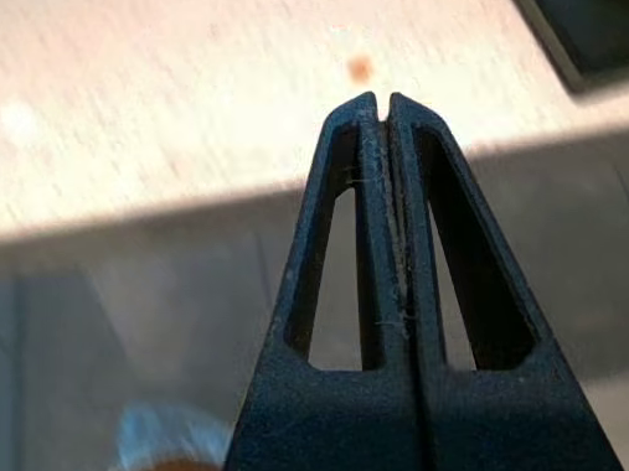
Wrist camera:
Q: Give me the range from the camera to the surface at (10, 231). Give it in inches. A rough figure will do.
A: About 14 in
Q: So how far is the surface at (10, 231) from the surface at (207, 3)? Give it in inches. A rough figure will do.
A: About 6 in
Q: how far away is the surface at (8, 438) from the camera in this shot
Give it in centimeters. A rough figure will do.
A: About 101 cm
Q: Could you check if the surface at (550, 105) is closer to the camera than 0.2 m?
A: No
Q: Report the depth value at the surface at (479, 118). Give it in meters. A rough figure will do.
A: About 0.38 m
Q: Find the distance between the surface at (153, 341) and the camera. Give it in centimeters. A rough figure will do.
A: About 120 cm
